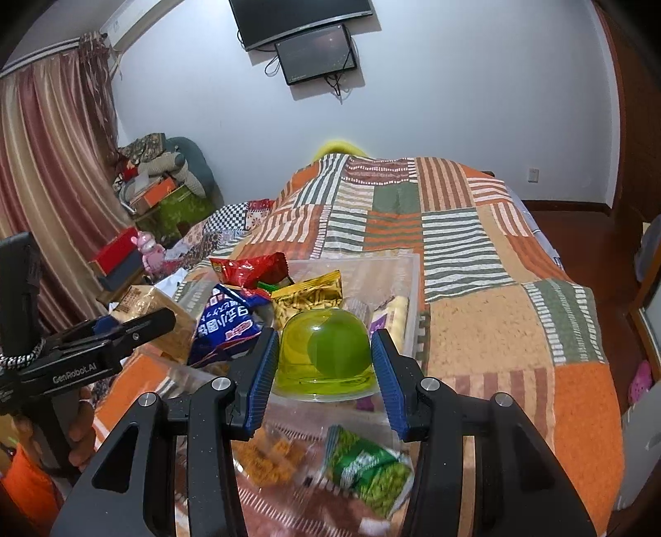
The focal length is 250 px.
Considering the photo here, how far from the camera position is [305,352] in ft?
0.350

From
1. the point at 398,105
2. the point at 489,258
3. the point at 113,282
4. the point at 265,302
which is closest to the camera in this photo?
the point at 265,302

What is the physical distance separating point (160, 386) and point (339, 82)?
4.879ft

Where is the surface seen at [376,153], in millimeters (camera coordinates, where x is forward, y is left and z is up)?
(1344, -311, 701)

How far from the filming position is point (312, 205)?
55.7cm

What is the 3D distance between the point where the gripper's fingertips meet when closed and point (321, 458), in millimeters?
110

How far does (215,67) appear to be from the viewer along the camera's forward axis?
3.586ft

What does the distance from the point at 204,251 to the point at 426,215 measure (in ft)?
2.919

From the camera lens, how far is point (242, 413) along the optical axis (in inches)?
2.59

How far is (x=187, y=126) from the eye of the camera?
4.556ft

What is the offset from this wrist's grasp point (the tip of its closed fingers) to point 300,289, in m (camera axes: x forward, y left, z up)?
(0.089, 0.021, 0.024)

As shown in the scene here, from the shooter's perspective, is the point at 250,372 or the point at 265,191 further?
the point at 265,191

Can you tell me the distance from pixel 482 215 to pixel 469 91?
1.118 metres

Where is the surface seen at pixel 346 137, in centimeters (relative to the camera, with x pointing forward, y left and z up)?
(131.5, -13.5, 78.6)

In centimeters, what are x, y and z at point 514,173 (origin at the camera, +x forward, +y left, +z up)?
(116.5, -119.7, 63.1)

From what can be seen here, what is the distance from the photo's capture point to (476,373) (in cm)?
16.8

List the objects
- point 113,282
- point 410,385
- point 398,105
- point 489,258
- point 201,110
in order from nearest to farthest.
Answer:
point 410,385
point 489,258
point 113,282
point 398,105
point 201,110

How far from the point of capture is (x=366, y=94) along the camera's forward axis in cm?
112.0

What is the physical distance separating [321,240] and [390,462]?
0.431 m

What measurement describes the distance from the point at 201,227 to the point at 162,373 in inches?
37.88

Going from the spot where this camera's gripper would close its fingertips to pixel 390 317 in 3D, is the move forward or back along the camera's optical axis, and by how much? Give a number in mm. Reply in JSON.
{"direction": "forward", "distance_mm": 86}

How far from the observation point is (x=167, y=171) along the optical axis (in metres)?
1.385

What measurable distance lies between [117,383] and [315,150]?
1.474m

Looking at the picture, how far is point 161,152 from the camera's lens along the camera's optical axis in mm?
1402

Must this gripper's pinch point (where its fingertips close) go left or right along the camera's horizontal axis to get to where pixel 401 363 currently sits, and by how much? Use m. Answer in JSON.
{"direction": "right", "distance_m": 0.028}

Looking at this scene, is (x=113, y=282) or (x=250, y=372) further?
(x=113, y=282)

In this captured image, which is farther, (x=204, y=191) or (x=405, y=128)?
(x=204, y=191)
